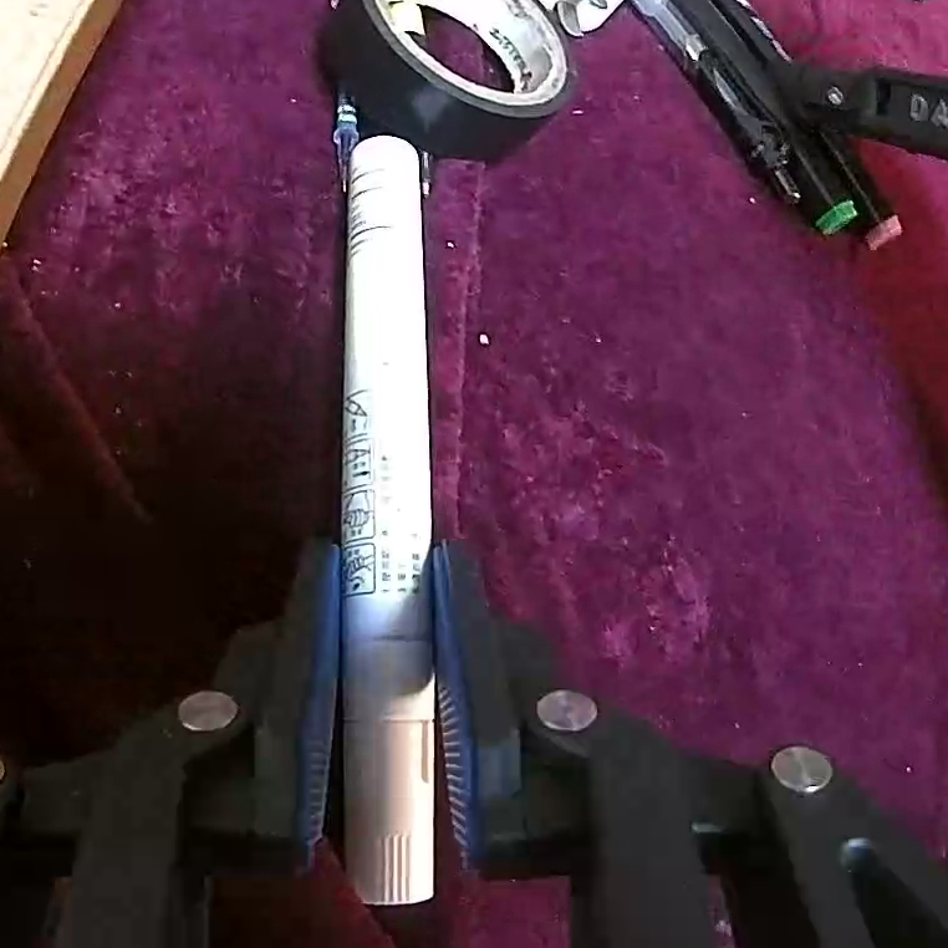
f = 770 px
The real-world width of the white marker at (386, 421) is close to 1.5 cm.
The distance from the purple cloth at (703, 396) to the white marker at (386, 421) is 8.7 cm.
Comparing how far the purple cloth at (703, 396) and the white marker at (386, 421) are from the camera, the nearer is the white marker.
